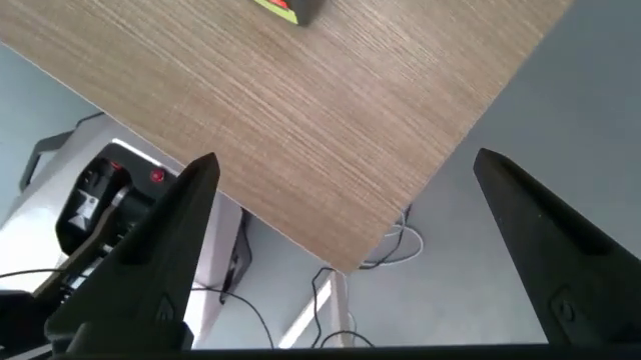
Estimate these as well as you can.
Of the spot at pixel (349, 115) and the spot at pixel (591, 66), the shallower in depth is the spot at pixel (349, 115).
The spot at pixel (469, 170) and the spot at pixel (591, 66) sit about 0.44 m from each other.
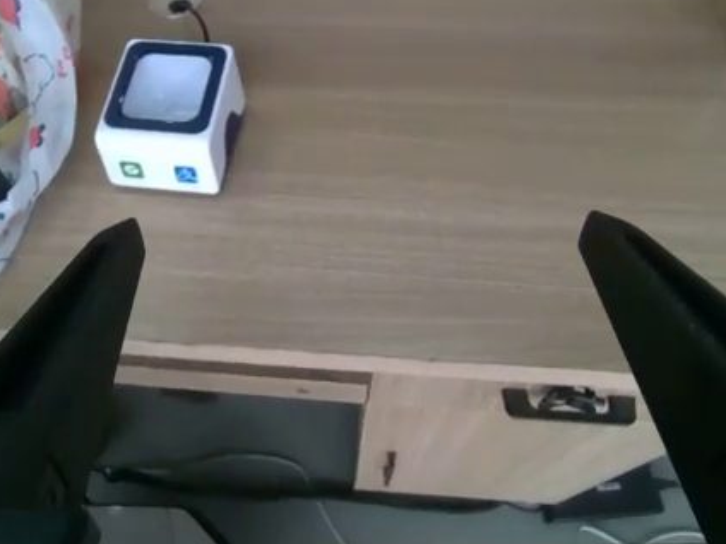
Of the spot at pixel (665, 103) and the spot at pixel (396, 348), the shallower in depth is the spot at pixel (396, 348).
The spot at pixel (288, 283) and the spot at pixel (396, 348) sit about 0.09 m from each other.
